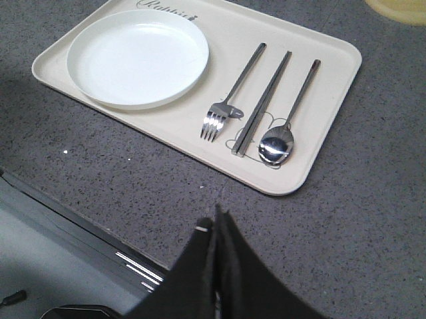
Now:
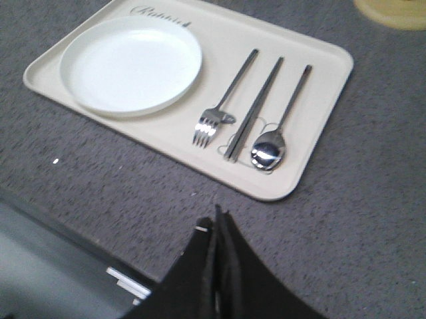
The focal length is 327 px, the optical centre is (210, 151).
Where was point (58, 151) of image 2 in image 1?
[68, 142]
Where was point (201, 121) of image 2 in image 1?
[208, 115]
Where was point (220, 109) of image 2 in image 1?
[228, 104]
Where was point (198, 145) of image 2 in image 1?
[206, 139]
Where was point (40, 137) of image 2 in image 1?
[48, 129]
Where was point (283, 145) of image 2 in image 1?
[291, 141]
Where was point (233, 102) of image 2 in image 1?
[240, 96]
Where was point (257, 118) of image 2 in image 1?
[265, 113]
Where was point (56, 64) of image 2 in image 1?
[64, 57]
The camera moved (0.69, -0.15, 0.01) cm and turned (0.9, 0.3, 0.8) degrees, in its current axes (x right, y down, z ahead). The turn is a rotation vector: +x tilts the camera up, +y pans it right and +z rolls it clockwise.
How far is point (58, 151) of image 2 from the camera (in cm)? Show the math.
In image 1: (68, 142)
Lens distortion: small
Corrected for the turn = (68, 142) rotated by (-0.9, -0.3, -0.8) degrees = (66, 149)
Shift in x = 66 − 58 = 8 px, too small to triangulate
Estimated depth ≈ 37.7 cm
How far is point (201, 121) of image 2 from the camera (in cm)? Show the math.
In image 1: (208, 115)
Lens distortion: small
Corrected for the turn = (208, 115) rotated by (-0.9, -0.3, -0.8) degrees = (206, 120)
Shift in x = 206 − 201 = 5 px, too small to triangulate
Estimated depth ≈ 39.0 cm
